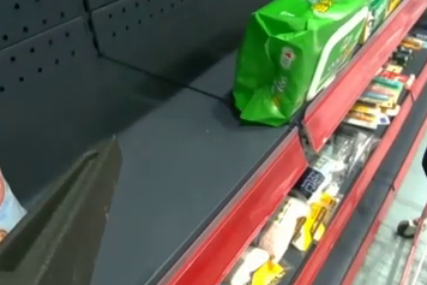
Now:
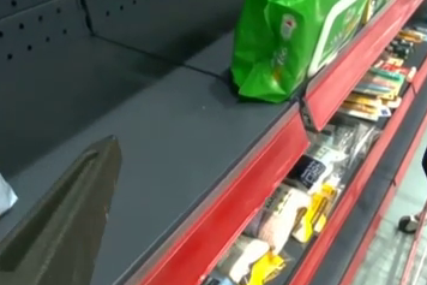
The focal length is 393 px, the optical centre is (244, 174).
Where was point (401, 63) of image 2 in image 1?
[400, 70]
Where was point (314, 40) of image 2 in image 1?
[312, 69]
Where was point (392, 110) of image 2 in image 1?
[391, 117]
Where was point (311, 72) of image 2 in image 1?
[309, 97]
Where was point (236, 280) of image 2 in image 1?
out of view
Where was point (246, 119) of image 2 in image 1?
[248, 142]
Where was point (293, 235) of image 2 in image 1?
[292, 243]
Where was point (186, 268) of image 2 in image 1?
out of view
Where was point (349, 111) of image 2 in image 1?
[348, 119]
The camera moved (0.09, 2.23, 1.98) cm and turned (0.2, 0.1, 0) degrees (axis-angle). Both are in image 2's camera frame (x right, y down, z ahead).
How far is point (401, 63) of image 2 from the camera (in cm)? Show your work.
In image 1: (400, 70)
Lens distortion: small
With the camera's turn undone = (400, 70) rotated by (-0.2, -0.1, 0) degrees = (399, 72)
Shift in y = 72 - 63 = 9 px, too small to triangulate
Estimated depth: about 120.0 cm
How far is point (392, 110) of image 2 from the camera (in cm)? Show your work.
In image 1: (391, 117)
Lens distortion: small
With the camera's turn undone = (391, 117) rotated by (-0.2, -0.1, 0) degrees = (390, 118)
Shift in y = 118 - 110 = 8 px, too small to triangulate
Estimated depth: about 106.2 cm
